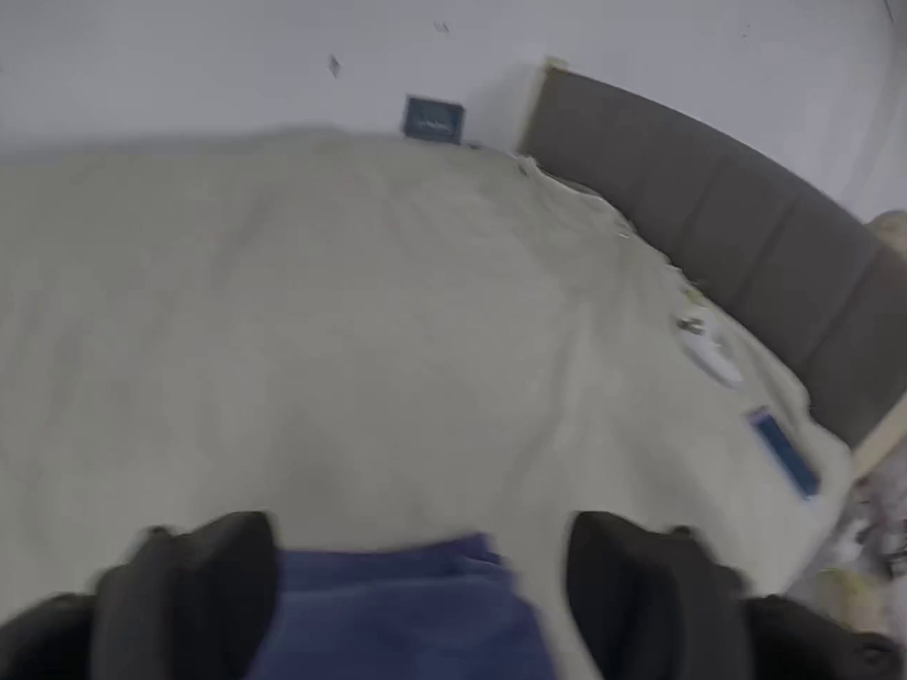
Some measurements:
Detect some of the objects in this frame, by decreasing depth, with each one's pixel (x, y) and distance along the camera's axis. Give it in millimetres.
1. blue rectangular box: [430, 120], 1064 mm
2. white plastic object: [700, 331], 484 mm

